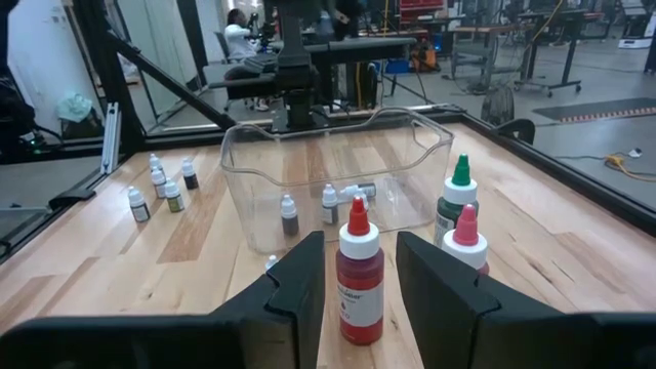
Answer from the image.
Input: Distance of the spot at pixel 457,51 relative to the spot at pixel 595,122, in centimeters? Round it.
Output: 143 centimeters.
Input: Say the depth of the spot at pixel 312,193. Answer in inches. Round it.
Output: 13 inches.
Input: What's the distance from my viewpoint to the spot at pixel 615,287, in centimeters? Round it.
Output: 30 centimeters.
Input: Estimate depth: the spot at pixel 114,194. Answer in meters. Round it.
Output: 0.53 meters.
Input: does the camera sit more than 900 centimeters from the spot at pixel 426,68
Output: No.
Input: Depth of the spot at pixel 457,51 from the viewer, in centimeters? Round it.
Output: 347 centimeters.
